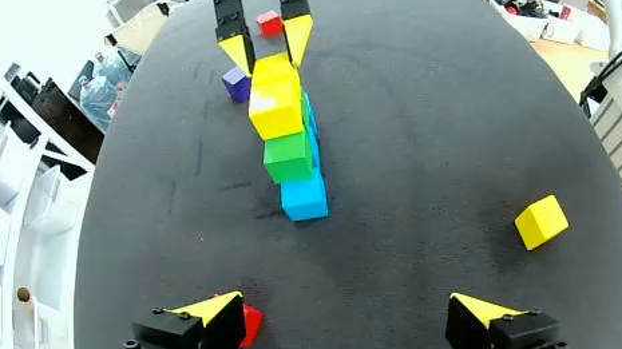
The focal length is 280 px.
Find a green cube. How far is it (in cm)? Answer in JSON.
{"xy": [288, 161], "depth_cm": 18.9}
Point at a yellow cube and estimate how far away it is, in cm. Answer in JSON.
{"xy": [541, 221], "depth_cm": 17.4}
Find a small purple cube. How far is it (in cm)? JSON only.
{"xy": [238, 82], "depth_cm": 28.2}
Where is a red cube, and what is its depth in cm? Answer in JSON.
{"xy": [270, 24], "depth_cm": 34.8}
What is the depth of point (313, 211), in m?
0.218
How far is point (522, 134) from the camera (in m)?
0.244
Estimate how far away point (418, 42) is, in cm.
32.3
